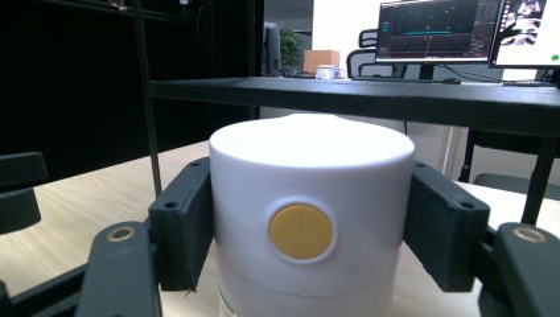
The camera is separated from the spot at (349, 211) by 6.7cm.
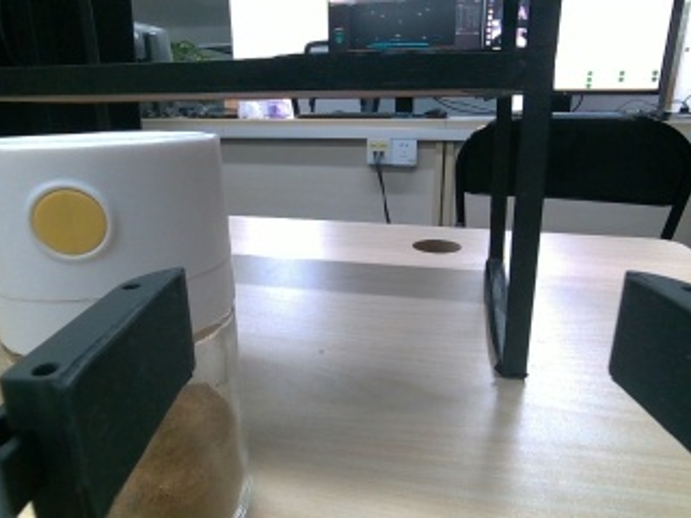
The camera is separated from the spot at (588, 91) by 166.2cm.
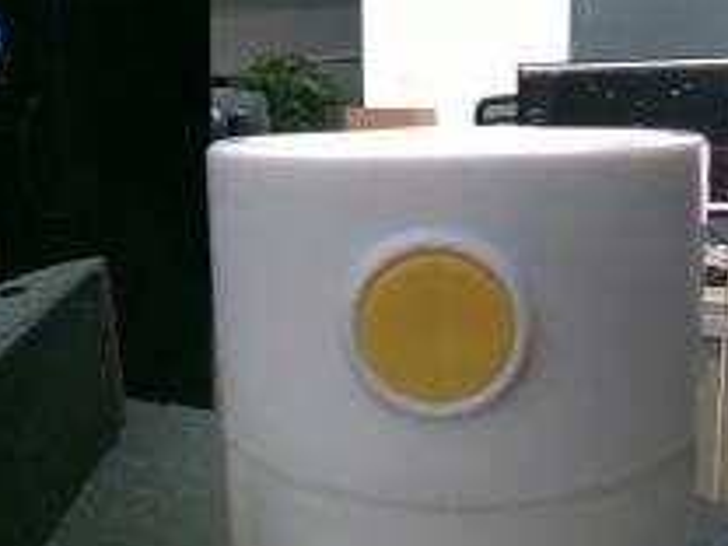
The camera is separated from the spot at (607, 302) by 7.7cm.
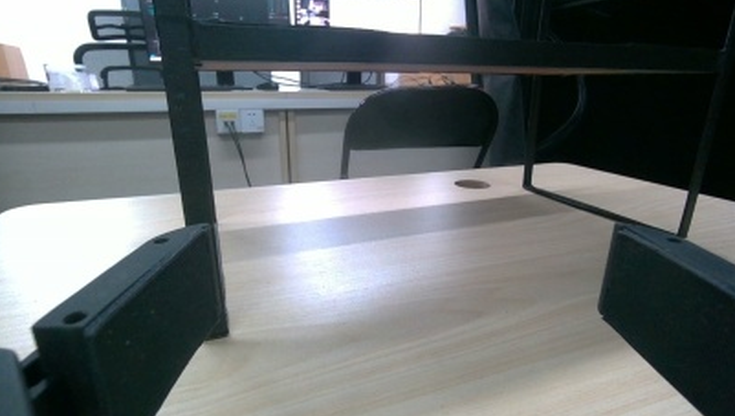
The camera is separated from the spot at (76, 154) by 133.0cm.
